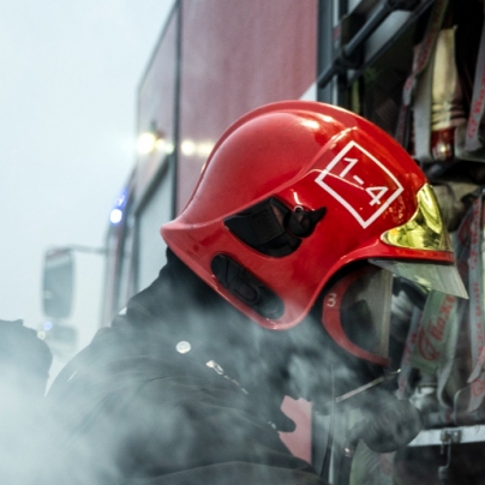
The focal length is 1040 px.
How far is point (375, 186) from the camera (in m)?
1.200
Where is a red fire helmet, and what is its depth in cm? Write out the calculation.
Location: (309, 216)
Endpoints: (162, 226), (441, 216)
Span in pixels = √((441 − 162)² + (226 − 216)²) = 279 px
Physical span ≈ 31.7 cm
Distance from the camera = focal length × physical span ÷ span in pixels = 1040 × 31.7 ÷ 279 = 118.2 cm
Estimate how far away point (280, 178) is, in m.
1.174
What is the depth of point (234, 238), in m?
1.171
